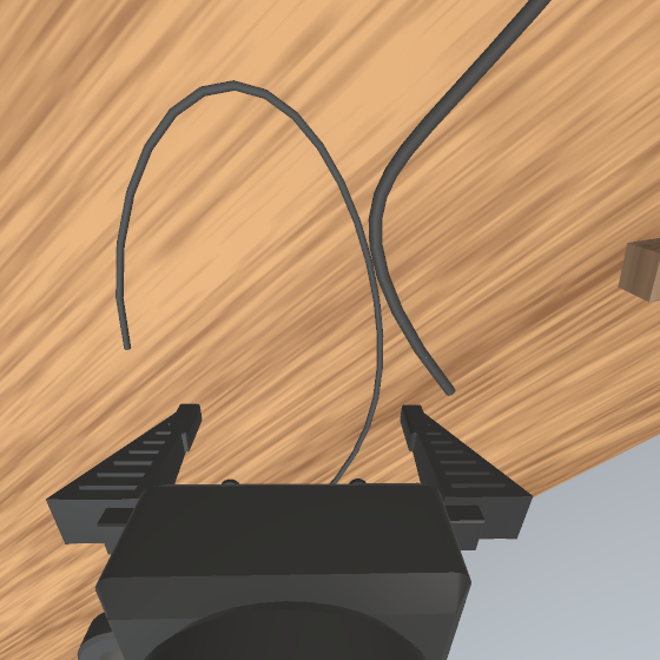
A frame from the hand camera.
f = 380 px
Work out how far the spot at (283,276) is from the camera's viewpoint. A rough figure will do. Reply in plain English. The depth is 7 inches.
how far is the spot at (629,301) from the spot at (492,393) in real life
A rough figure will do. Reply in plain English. Best guess: 3 inches.
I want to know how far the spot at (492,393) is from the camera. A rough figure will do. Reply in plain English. Somewhere near 8 inches.
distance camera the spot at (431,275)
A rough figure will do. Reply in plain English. Close to 7 inches.
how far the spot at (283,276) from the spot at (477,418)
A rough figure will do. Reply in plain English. Roughly 6 inches in a straight line.
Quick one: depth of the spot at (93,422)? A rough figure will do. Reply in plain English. 8 inches, roughly.
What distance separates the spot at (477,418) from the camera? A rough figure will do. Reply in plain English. Looks like 9 inches.
